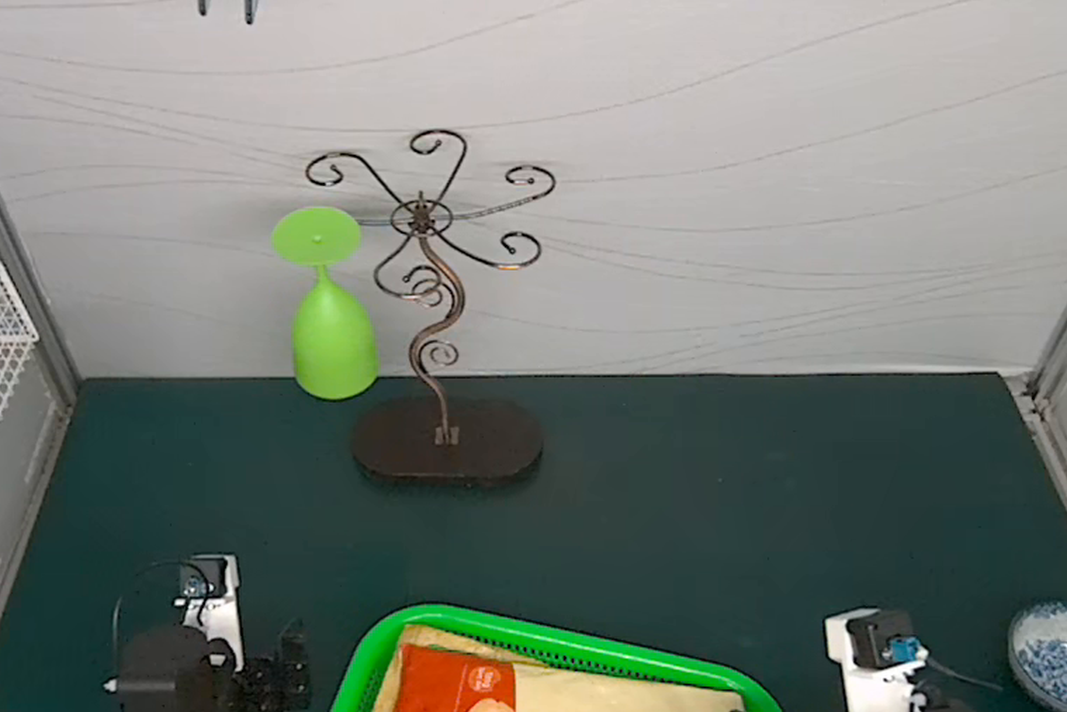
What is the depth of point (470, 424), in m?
1.175
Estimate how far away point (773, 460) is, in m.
1.186
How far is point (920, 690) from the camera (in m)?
0.624
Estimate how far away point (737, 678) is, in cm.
88.7
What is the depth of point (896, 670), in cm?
62.4
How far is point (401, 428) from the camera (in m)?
1.182
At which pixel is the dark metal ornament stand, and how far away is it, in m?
(402, 442), 1.171 m
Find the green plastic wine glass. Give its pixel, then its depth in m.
(332, 366), 0.987 m
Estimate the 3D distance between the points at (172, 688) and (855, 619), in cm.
44.6
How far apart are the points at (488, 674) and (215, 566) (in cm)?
23.5
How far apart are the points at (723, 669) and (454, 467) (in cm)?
39.8
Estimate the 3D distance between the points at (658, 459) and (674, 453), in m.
0.019
